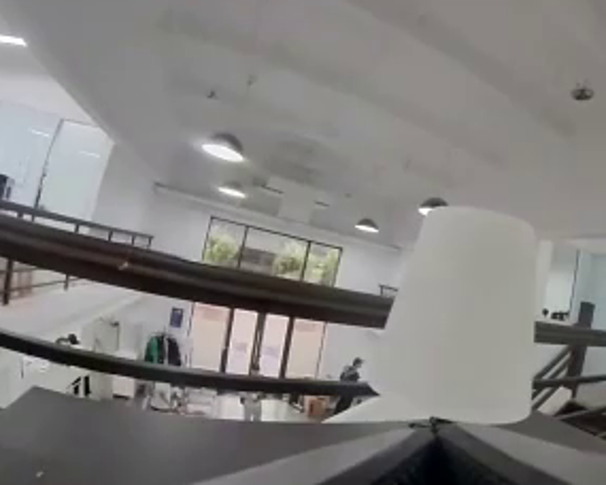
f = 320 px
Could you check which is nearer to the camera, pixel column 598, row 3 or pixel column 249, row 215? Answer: pixel column 598, row 3
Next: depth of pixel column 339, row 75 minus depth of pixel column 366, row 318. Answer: 10.1 feet
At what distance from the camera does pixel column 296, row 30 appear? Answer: 10.7 feet
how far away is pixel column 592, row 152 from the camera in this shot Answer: 9.9 feet
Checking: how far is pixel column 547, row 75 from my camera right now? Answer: 8.0 feet
